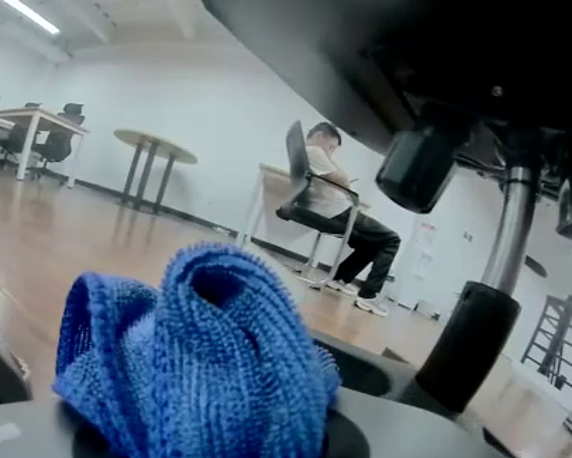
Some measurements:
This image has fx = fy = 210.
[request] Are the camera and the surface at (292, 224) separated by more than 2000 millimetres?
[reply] Yes
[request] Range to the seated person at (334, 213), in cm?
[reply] 140.8 centimetres
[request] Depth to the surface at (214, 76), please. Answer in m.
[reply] 2.594 metres
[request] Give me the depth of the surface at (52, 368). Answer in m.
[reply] 0.115 metres
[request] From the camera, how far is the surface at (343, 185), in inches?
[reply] 53.1 inches
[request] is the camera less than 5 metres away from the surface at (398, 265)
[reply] Yes
